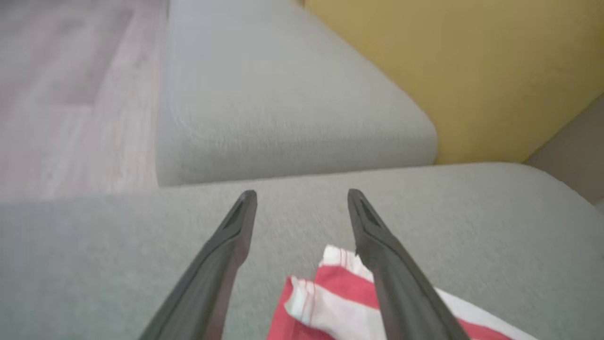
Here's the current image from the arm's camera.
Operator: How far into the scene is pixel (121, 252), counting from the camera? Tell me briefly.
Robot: 15.5 cm, roughly.
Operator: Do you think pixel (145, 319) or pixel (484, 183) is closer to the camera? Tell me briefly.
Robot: Pixel (145, 319).
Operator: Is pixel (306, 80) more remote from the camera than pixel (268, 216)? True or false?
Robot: true
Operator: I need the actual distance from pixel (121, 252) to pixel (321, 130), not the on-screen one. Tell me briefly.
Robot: Somewhere around 31.0 cm.
